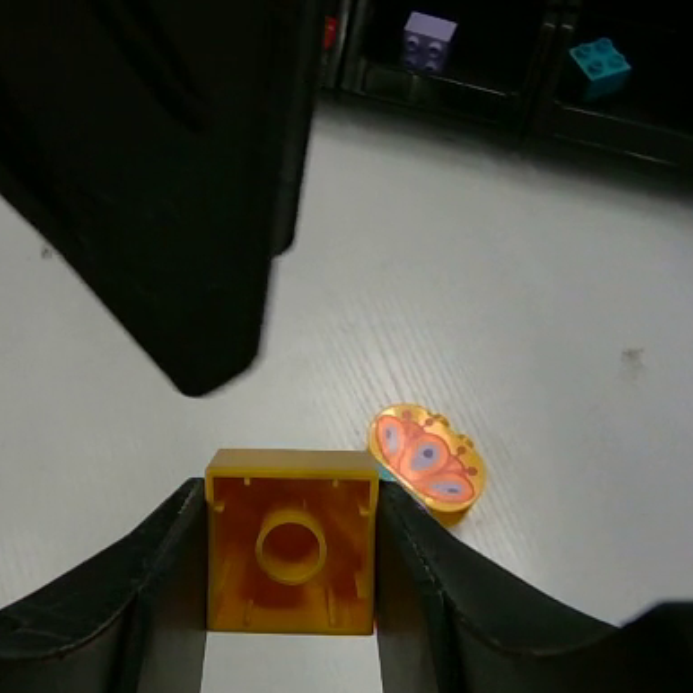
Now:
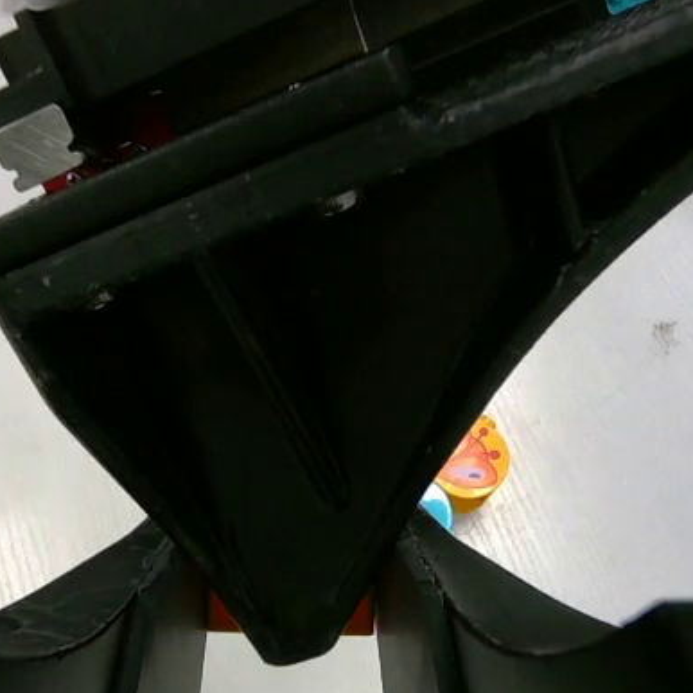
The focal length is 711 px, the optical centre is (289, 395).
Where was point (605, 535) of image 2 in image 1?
[579, 548]
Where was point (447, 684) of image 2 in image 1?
on the gripper
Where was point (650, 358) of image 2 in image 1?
[620, 382]
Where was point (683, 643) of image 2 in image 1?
on the gripper
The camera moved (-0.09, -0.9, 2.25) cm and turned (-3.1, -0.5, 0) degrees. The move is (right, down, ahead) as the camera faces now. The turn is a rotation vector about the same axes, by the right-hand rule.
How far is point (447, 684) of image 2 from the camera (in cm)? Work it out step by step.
In image 1: it moves with the camera, so can't triangulate
Estimated depth: about 6.8 cm
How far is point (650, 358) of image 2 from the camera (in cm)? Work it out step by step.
In image 1: (620, 382)
Lens distortion: small
With the camera's turn undone = (620, 382) rotated by (3.1, 0.5, 0) degrees = (628, 343)
Disparity in x = 628 - 650 = -22 px
Pixels from centre = 628 - 289 = 339 px
Depth = (focal length * move right - pixels from centre * move ahead) / disparity = (711 * (-0.09) - 339 * 2.25) / (-22) = (-63.99 - 762.75) / (-22) = -826.74 / (-22) = 37.6 cm
